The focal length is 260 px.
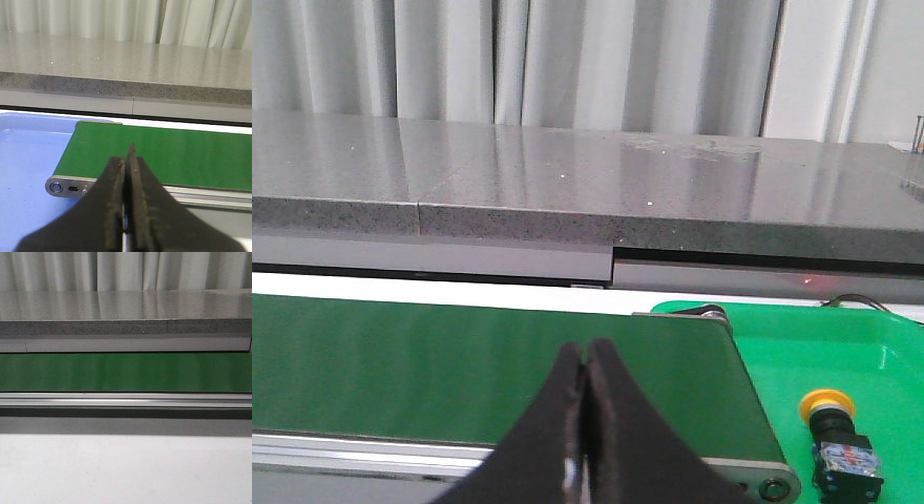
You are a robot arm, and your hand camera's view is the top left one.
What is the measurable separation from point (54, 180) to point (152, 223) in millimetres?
249

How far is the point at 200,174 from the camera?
329mm

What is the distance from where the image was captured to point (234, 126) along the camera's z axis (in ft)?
2.059

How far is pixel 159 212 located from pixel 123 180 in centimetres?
3.2

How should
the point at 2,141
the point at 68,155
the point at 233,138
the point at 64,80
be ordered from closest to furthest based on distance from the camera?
the point at 68,155, the point at 233,138, the point at 2,141, the point at 64,80

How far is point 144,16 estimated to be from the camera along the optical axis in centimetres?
110.7

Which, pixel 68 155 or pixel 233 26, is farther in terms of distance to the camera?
pixel 233 26

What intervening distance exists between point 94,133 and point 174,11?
0.892 metres

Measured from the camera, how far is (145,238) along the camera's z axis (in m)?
0.070

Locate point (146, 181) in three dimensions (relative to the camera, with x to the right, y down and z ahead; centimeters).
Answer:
(0.7, 2.0, 9.3)

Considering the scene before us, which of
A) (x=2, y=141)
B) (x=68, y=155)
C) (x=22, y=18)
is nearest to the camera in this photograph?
(x=68, y=155)

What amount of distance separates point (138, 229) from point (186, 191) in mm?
241

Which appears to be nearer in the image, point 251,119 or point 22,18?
point 251,119

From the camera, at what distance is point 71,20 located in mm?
1097

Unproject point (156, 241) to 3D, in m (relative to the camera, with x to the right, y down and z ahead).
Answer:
(0.007, 0.027, 0.062)

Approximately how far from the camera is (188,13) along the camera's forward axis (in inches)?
42.92

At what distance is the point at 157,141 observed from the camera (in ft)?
1.301

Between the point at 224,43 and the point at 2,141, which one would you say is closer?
the point at 2,141

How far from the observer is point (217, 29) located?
3.648 feet

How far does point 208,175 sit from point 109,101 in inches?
13.48

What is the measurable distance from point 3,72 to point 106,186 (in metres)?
0.569

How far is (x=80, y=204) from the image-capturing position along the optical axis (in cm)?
7.8

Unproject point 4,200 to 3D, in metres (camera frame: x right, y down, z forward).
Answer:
(-0.162, 0.100, 0.352)
